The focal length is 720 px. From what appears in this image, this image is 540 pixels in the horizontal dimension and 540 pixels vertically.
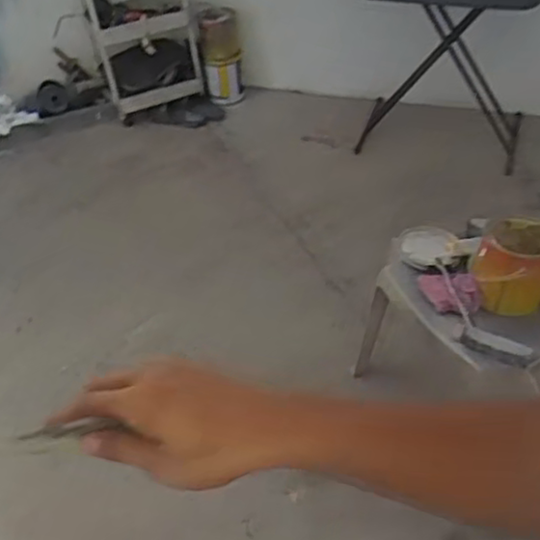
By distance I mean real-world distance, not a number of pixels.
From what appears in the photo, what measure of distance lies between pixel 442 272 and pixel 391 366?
1.432 feet

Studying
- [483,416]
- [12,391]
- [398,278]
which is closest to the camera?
[483,416]

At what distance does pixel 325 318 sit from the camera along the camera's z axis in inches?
86.89

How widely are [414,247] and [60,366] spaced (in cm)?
114.6

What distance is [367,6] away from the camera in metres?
2.633

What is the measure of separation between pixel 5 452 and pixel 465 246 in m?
1.309

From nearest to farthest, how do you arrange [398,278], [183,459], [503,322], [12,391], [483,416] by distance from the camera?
1. [183,459]
2. [483,416]
3. [503,322]
4. [398,278]
5. [12,391]

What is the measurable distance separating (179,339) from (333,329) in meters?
0.469

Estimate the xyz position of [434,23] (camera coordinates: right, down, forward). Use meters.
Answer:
(0.584, -0.876, 2.584)

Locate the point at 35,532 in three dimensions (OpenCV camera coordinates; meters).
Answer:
(-0.574, 0.643, 1.744)

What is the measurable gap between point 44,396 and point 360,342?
0.946m

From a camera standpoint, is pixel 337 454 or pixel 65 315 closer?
pixel 337 454

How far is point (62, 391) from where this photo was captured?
2.144 metres

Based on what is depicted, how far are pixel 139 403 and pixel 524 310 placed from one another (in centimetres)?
135.0

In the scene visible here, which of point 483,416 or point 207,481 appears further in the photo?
point 483,416

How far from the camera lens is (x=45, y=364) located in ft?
7.186

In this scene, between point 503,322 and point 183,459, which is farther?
point 503,322

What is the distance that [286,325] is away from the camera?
7.253 feet

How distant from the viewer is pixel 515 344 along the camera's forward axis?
4.913 feet

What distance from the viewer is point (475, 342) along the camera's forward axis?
1520 mm

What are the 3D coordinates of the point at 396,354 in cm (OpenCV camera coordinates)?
(36.5, 24.3, 208.3)

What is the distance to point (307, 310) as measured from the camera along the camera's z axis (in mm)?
2269

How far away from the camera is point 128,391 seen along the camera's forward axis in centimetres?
45.1
